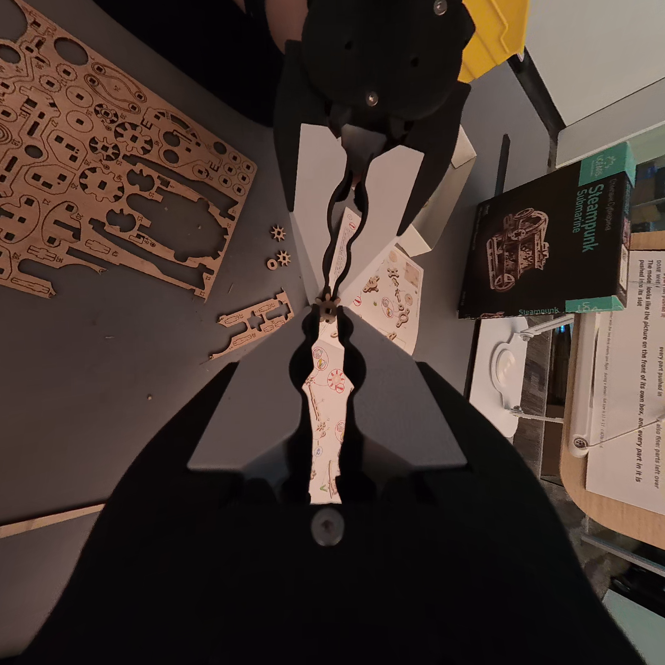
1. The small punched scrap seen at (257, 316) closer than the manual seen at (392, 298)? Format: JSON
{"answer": true}
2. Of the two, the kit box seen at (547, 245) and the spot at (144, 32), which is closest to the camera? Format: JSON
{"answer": "spot at (144, 32)"}
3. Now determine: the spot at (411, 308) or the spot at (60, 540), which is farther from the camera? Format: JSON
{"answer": "spot at (411, 308)"}
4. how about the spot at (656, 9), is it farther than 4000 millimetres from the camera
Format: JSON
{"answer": false}
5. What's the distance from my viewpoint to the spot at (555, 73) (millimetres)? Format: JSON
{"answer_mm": 2282}
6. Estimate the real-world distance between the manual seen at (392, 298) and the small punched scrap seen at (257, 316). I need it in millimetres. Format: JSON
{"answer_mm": 159}
